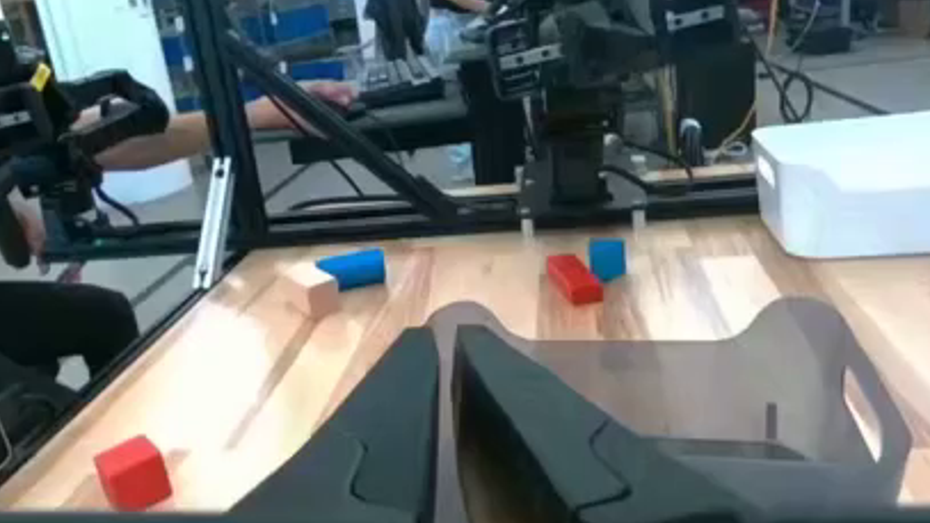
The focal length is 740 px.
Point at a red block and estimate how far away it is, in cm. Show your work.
Pixel: (129, 464)
Edge pixels: (104, 490), (163, 461)
Size in pixels = sqrt((163 - 104)^2 + (490 - 461)^2) = 66 px
Real size: about 3.4 cm
Depth = focal length * real size / size in pixels = 740 * 3.4 / 66 = 38.1 cm
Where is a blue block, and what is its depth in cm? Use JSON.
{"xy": [357, 270], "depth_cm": 66.5}
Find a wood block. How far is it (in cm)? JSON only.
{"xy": [311, 286], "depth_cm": 61.9}
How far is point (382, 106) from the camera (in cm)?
120.6
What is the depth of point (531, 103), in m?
0.757
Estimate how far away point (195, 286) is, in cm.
73.7
